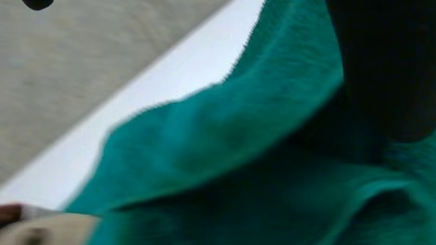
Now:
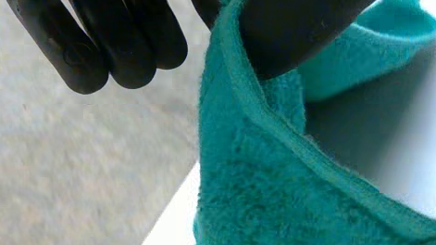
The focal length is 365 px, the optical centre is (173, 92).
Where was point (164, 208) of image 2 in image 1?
[104, 101]
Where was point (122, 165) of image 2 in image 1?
[70, 39]
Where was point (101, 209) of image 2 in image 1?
[32, 80]
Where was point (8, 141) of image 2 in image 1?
out of view
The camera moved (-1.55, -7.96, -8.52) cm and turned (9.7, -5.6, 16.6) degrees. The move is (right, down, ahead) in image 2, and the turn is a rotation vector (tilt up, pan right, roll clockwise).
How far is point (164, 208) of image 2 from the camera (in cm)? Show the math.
In image 1: (104, 101)
Lens distortion: small
With the camera's turn undone = (104, 101) rotated by (-9.7, 5.6, -16.6) degrees = (153, 177)
Parallax in y = 177 − 208 = -31 px
Pixels from centre = 177 − 92 = 85 px
Depth = (focal length × move down − pixels from centre × move ahead) / parallax = (365 × (-7.96) − 85 × (-8.52)) / (-31) = (-2905.4 − (-724.2)) / (-31) = -2181.2 / (-31) = 70.4 cm
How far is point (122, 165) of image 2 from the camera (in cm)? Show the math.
In image 1: (70, 39)
Lens distortion: small
With the camera's turn undone = (70, 39) rotated by (-9.7, 5.6, -16.6) degrees = (106, 127)
Parallax in y = 127 − 165 = -38 px
Pixels from centre = 127 − 92 = 35 px
Depth = (focal length × move down − pixels from centre × move ahead) / parallax = (365 × (-7.96) − 35 × (-8.52)) / (-38) = (-2905.4 − (-298.2)) / (-38) = -2607.2 / (-38) = 68.6 cm
